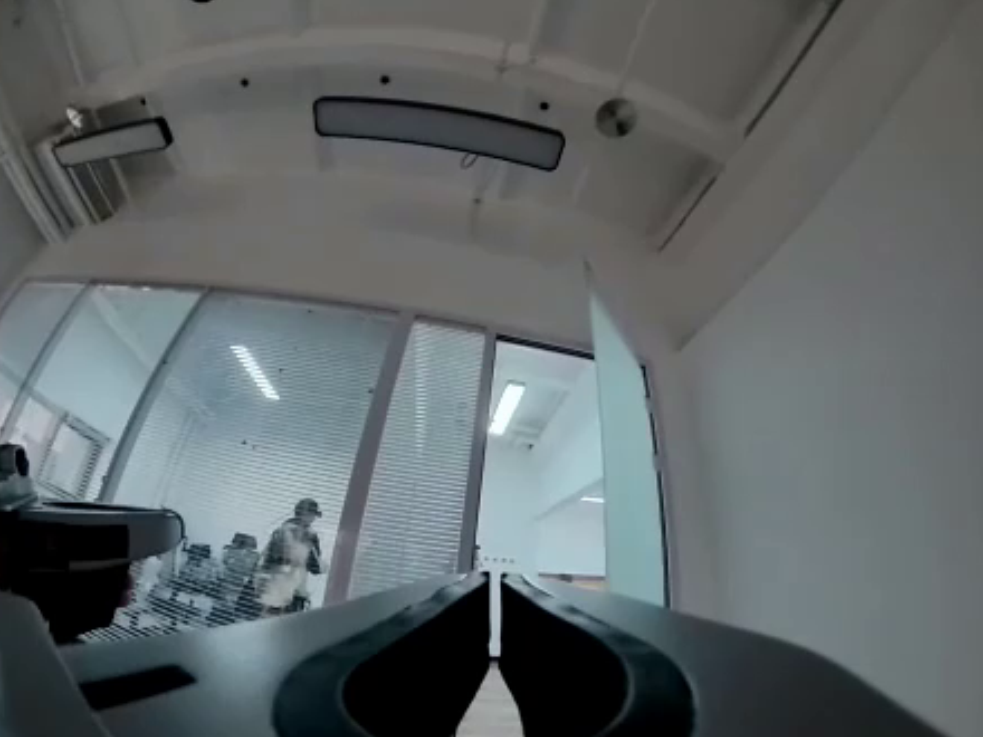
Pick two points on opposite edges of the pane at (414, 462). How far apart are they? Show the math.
Actual size ≈ 36.1 cm
Edge pixels: (380, 457), (468, 472)
Size in the image = sqrt((468 - 380)^2 + (472 - 457)^2) = 89 px
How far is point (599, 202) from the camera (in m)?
2.309
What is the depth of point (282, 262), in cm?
163.3
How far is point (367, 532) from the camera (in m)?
1.158
